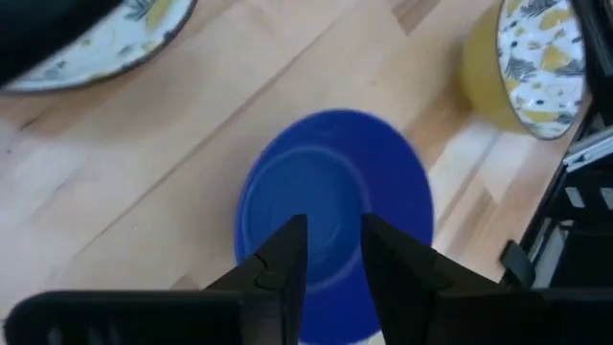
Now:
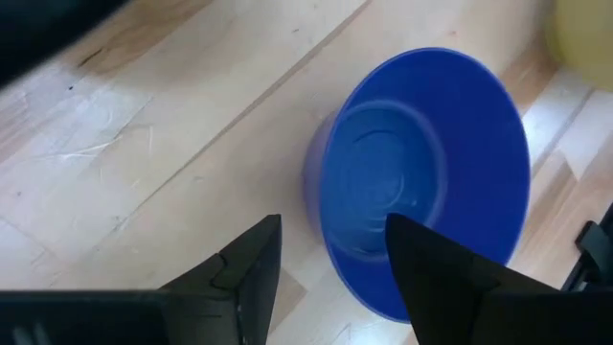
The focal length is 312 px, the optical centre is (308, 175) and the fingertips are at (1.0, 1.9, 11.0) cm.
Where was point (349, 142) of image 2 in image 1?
[280, 182]
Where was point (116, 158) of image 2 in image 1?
[55, 210]
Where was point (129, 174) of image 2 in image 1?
[69, 224]
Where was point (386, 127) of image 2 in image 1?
[314, 169]
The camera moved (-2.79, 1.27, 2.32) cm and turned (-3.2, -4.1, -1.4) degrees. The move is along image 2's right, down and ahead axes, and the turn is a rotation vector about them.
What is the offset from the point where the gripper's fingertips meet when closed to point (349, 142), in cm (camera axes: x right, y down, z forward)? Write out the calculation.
In image 1: (280, 182)
Lens distortion: small
Corrected for the turn = (280, 182) rotated by (3.2, 4.1, 1.4) degrees = (302, 164)
Parallax in x = 302 − 349 = -47 px
Pixels from centre = 302 − 308 = -6 px
Depth = (focal length × move right − pixels from centre × move ahead) / parallax = (312 × (-2.79) − (-6) × 2.32) / (-47) = (-870.48 − (-13.92)) / (-47) = -856.56 / (-47) = 18.2 cm
Right of the camera = (x − centre x) × depth / focal length = (349 − 308) × 18.2 / 312 = 2.4 cm
Down from the camera = (y − centre y) × depth / focal length = (142 − 175) × 18.2 / 312 = -1.9 cm
Offset = (right, down, depth) − fingertips = (2.4, -1.9, 18.2) − (1.0, 1.9, 11.0) = (1.4, -3.8, 7.2) cm
Between the fingers? no
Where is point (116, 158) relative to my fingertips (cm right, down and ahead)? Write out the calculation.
In image 1: (55, 210)
Lens distortion: small
Corrected for the turn = (55, 210) rotated by (3.2, 4.1, 1.4) degrees = (90, 186)
Parallax in y = 186 − 158 = 28 px
Pixels from centre = 186 − 175 = 11 px
Depth = (focal length × move down − pixels from centre × move ahead) / parallax = (312 × 1.27 − 11 × 2.32) / 28 = (396.24 − 25.52) / 28 = 370.72 / 28 = 13.2 cm
Right of the camera = (x − centre x) × depth / focal length = (116 − 308) × 13.2 / 312 = -8.1 cm
Down from the camera = (y − centre y) × depth / focal length = (158 − 175) × 13.2 / 312 = -0.7 cm
Offset = (right, down, depth) − fingertips = (-8.1, -0.7, 13.2) − (1.0, 1.9, 11.0) = (-9.1, -2.6, 2.2) cm
Between the fingers? no
